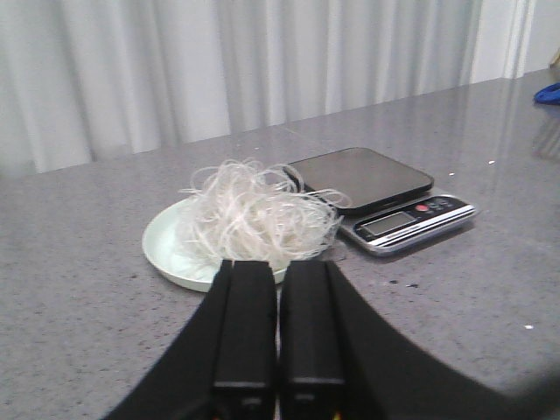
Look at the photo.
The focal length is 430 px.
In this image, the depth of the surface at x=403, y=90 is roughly 99 centimetres.
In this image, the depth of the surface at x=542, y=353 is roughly 31 centimetres.
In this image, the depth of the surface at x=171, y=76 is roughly 74 centimetres.
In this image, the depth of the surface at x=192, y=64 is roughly 73 centimetres.
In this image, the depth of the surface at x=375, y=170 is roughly 52 centimetres.
